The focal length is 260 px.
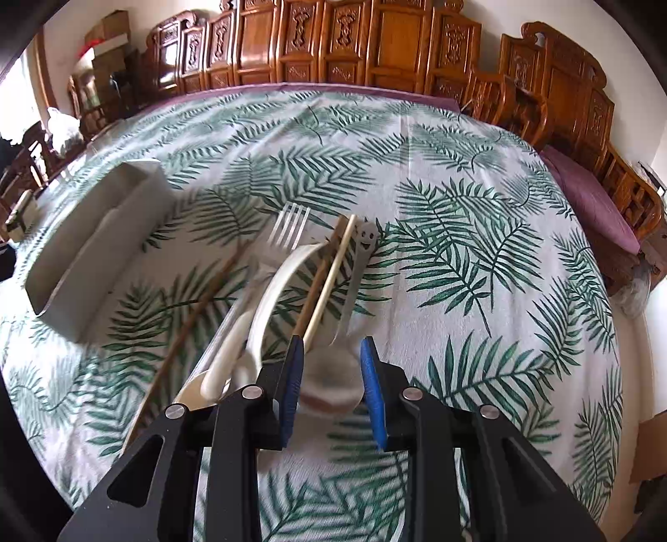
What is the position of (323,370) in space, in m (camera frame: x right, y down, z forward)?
(-0.005, 0.054, 0.151)

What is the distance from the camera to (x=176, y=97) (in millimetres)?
1058

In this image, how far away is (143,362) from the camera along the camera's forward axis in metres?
0.146

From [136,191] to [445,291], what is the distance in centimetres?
28.8

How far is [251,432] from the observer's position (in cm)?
6.3

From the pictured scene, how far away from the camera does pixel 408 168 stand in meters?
0.279

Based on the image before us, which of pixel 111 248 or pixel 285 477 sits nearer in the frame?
pixel 285 477

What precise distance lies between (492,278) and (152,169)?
0.361 meters

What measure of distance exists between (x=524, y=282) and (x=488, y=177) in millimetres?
176

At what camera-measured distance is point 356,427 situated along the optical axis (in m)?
0.132

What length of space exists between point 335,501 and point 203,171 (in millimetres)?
360

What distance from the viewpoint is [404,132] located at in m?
0.343

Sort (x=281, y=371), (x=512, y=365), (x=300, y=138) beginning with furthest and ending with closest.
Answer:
1. (x=300, y=138)
2. (x=512, y=365)
3. (x=281, y=371)

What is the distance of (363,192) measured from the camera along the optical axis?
0.812 ft

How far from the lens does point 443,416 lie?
0.214 feet

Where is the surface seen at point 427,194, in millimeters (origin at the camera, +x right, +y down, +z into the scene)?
(101, -92, 249)

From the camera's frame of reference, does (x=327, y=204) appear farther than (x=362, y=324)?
Yes

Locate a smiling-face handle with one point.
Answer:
(363, 250)
